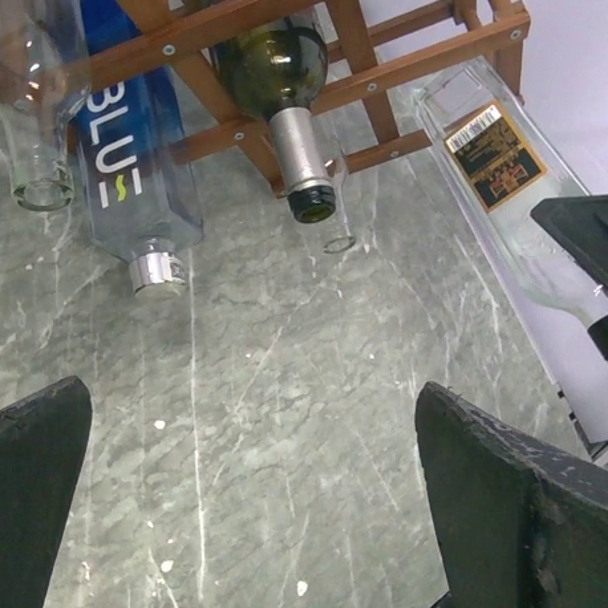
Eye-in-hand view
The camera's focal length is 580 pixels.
A puck slides from the silver cap near (157, 268) horizontally toward the left border of the image. Will it go over the image's central vertical line?
No.
Relative to the blue bottle near (145, 222), is the camera's pointing error a leftward one?
No.
